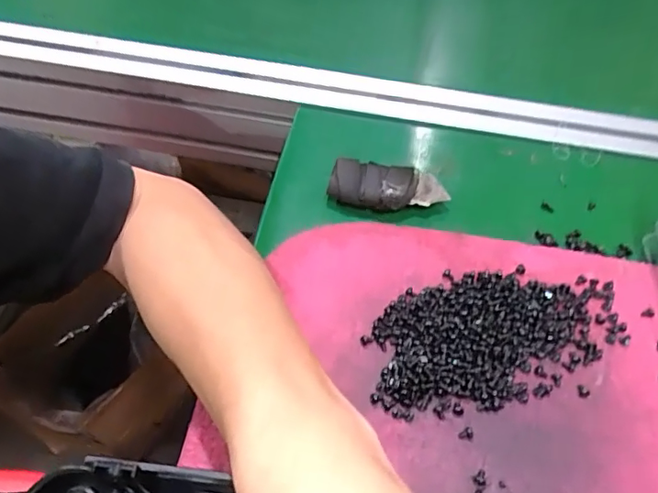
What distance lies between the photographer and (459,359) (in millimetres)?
268

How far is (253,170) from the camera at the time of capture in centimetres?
45.9

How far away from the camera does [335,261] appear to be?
0.303 meters

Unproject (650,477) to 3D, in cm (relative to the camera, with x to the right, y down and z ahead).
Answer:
(14.7, 10.6, 25.0)

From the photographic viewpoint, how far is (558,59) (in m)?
1.189

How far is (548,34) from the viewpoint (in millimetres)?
1114

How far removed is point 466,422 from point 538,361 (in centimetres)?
5.2

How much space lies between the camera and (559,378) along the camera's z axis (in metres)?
0.271

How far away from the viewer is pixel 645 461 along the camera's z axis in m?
0.255

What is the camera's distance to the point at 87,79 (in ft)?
1.371

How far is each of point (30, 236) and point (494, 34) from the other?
3.392 ft

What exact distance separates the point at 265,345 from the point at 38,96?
35.9 cm

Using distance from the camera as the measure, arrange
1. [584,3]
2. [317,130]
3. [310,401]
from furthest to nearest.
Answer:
1. [584,3]
2. [317,130]
3. [310,401]

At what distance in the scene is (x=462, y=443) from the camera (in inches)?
9.90

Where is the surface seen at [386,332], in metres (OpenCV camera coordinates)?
(0.030, 0.044, 0.277)

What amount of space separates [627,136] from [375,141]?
18.4cm

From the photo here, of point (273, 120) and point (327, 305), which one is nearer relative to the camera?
point (327, 305)

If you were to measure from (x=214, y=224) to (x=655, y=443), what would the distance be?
23.9 cm

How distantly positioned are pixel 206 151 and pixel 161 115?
4.7cm

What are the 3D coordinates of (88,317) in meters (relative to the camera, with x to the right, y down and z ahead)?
(-0.431, 0.127, 0.936)

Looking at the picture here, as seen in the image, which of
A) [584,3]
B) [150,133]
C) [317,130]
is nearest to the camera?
[317,130]

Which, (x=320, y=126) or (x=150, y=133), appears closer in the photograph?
(x=320, y=126)

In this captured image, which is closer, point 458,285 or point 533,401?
point 533,401
